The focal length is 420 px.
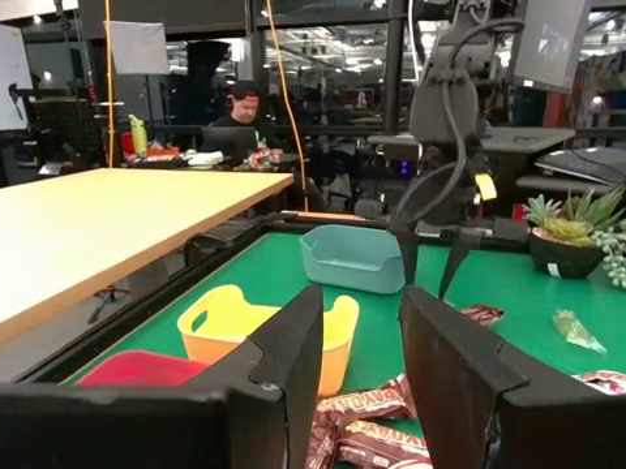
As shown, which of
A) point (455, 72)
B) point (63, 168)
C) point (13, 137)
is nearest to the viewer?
point (455, 72)

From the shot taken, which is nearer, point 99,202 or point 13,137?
point 99,202

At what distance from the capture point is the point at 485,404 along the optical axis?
63mm

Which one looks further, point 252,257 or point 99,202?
point 99,202

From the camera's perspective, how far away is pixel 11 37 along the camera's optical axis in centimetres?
285.7

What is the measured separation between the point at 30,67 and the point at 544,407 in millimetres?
3860

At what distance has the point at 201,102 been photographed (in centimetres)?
332.5

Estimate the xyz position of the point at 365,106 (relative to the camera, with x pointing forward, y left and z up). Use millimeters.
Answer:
(3236, -403, 982)

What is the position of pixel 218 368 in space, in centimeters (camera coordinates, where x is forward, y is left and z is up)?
(6.6, 1.5, -2.1)

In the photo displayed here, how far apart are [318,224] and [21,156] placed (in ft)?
8.855

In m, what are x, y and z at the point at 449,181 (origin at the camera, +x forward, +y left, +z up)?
(0.390, -0.126, 0.049)

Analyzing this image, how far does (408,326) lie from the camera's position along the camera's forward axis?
10.2 cm

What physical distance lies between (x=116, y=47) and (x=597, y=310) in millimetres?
3160

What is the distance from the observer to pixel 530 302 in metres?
0.531

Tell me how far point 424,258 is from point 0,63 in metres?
3.308

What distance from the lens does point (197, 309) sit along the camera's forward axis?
41.1cm

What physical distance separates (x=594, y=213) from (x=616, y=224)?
0.035m

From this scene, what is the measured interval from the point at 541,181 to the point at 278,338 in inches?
39.22

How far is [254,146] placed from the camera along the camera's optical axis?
7.436 feet

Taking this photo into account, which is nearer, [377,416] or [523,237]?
[377,416]

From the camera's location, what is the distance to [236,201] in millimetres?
998

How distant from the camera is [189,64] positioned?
3.303 meters

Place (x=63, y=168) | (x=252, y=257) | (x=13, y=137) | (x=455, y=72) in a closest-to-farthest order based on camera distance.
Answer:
1. (x=455, y=72)
2. (x=252, y=257)
3. (x=63, y=168)
4. (x=13, y=137)
